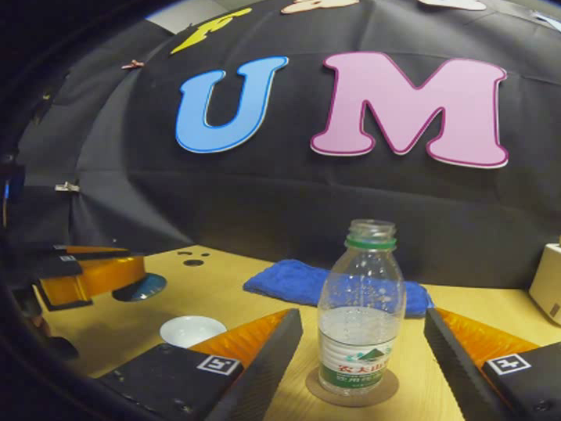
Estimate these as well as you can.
For the point at (168, 178) versus the point at (462, 214), the deeper object is the point at (168, 178).
In camera coordinates, the point at (512, 114) has a depth of 14.7 inches.
The camera sees the point at (458, 221) at a depth of 18.7 inches.
The distance from the camera to the point at (268, 199) is 26.4 inches.
